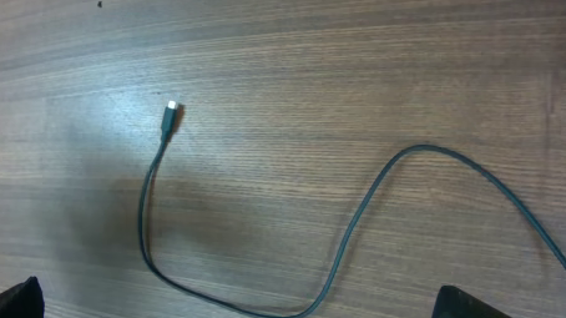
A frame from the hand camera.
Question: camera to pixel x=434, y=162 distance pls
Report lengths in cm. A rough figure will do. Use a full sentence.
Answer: Seen from the camera, pixel x=434, y=162 lies at a depth of 33 cm.

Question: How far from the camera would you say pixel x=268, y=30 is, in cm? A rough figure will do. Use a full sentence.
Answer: From the lens, pixel x=268, y=30 is about 38 cm away.

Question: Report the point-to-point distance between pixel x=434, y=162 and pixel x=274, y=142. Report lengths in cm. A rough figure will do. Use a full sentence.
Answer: The 3D distance between pixel x=434, y=162 and pixel x=274, y=142 comes to 13 cm.

